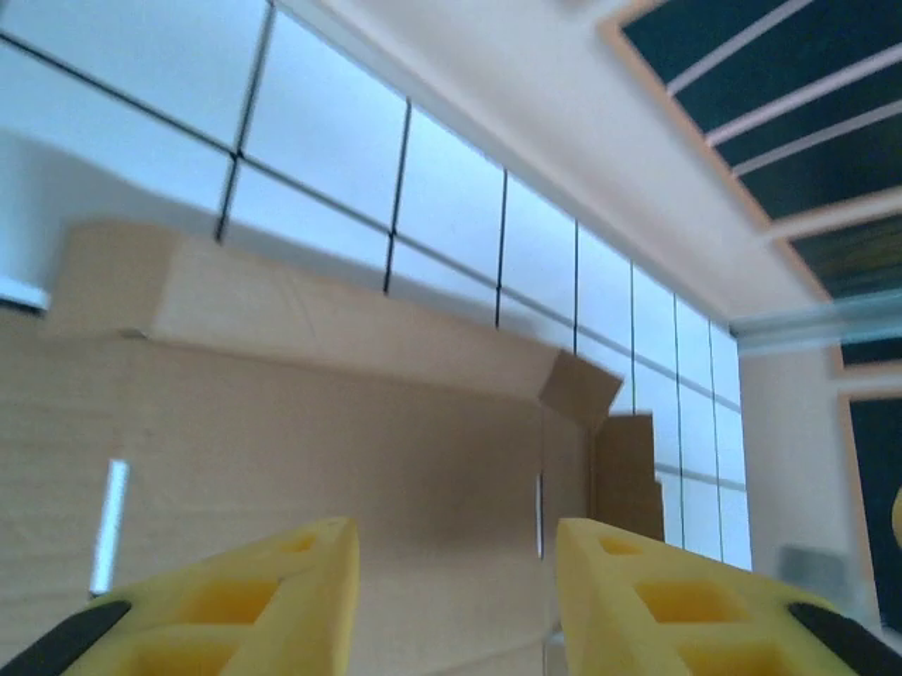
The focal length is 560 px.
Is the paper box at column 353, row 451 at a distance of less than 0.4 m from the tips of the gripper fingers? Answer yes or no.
yes
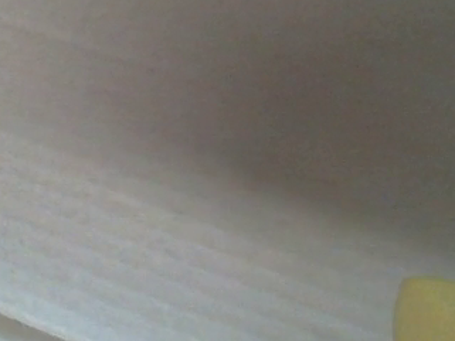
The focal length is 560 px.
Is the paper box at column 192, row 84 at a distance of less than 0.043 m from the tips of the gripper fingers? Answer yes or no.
no
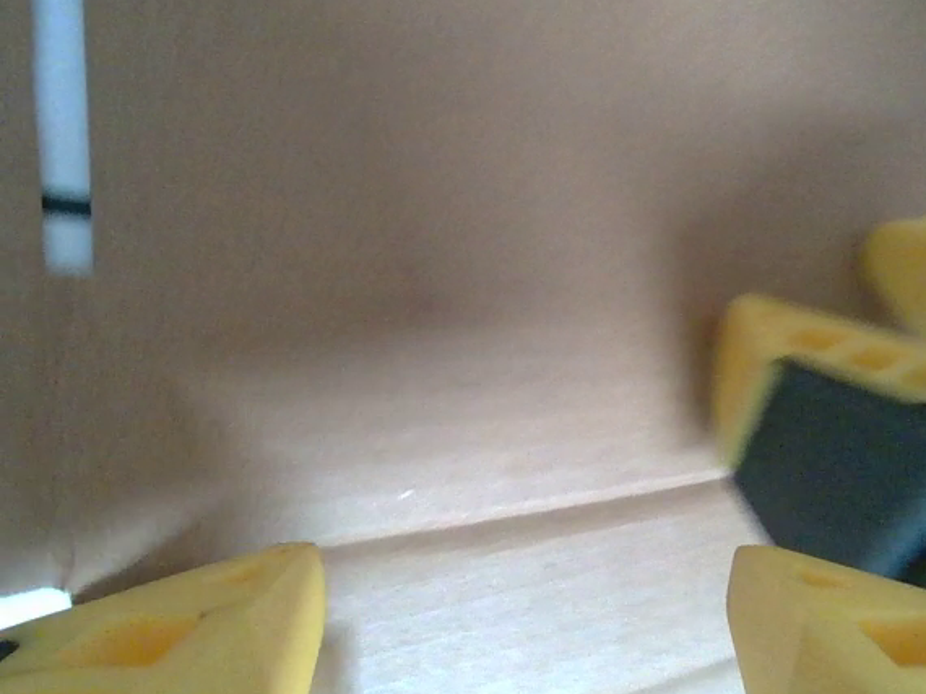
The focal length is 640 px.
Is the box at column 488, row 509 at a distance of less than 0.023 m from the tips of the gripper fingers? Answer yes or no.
no
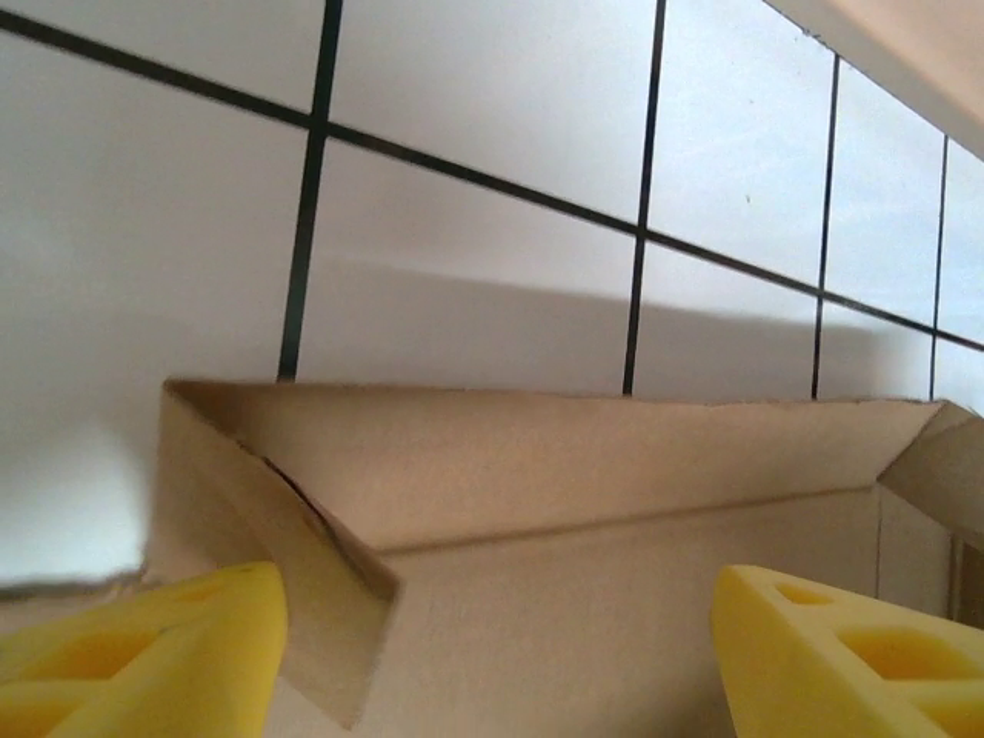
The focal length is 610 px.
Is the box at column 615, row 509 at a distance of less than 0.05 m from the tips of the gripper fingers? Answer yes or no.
no
